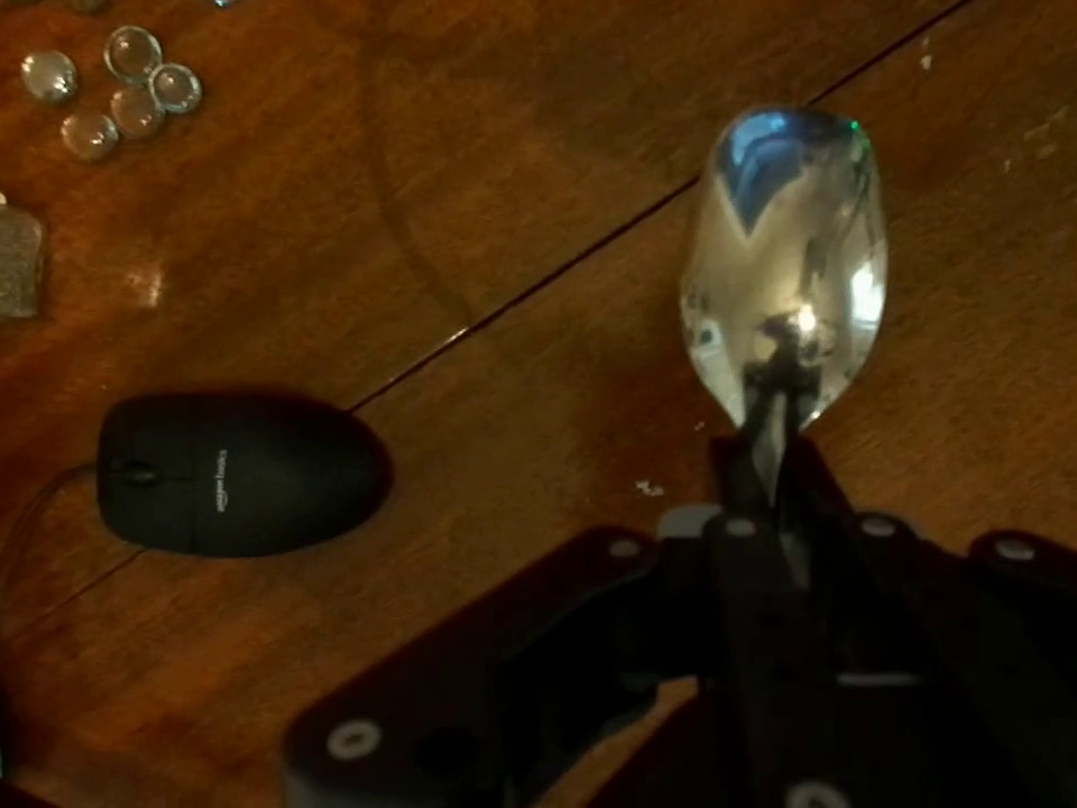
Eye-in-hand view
Looking at the picture, what's the actual width of the black mouse?
a) 6 cm
b) 12 cm
Answer:
a) 6 cm
Estimate the camera's range to the silver spoon.
a) 15 cm
b) 10 cm
Answer:
a) 15 cm
The black mouse: how long?
a) 2 cm
b) 5 cm
c) 11 cm
d) 1 cm
Answer:
c) 11 cm
How far away from the viewer does the black mouse sit?
a) 62 cm
b) 29 cm
Answer:
b) 29 cm
What's the spatial distance between the black mouse at column 244, row 475 and the silver spoon at column 785, row 258?
a) 22 cm
b) 10 cm
c) 47 cm
d) 103 cm
Answer:
a) 22 cm
